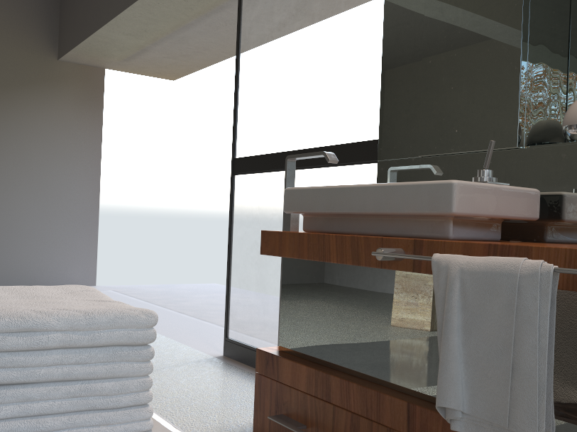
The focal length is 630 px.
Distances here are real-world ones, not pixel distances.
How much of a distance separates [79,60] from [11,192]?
1.50 metres

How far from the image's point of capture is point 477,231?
1.69 meters

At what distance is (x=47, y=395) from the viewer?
61cm

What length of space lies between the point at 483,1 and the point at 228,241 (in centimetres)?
193

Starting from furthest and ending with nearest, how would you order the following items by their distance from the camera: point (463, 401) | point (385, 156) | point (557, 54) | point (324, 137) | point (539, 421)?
point (324, 137) → point (385, 156) → point (557, 54) → point (463, 401) → point (539, 421)

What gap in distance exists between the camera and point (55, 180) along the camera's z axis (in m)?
6.45

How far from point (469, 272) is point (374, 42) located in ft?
12.8

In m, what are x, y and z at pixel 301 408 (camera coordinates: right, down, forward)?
(0.04, 0.58, 1.90)

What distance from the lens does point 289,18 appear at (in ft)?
30.4

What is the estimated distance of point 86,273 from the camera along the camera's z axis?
663 cm

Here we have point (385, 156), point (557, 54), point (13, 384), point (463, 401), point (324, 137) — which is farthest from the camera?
point (324, 137)

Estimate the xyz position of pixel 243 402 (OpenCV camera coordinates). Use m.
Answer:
(-0.18, 0.76, 2.55)

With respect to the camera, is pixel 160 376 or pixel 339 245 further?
pixel 160 376

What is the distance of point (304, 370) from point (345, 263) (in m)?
0.38

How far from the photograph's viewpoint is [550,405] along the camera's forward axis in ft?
3.78

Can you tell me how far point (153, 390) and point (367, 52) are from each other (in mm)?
3348

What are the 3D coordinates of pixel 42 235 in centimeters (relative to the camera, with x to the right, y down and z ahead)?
(-249, 20, 638)

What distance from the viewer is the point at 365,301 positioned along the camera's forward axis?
1.75m

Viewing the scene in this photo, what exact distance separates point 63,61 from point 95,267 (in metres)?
2.15

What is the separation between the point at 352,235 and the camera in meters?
1.74

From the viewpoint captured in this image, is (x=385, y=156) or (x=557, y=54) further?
(x=385, y=156)

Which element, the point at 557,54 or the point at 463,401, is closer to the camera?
the point at 463,401

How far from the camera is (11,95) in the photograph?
244 inches
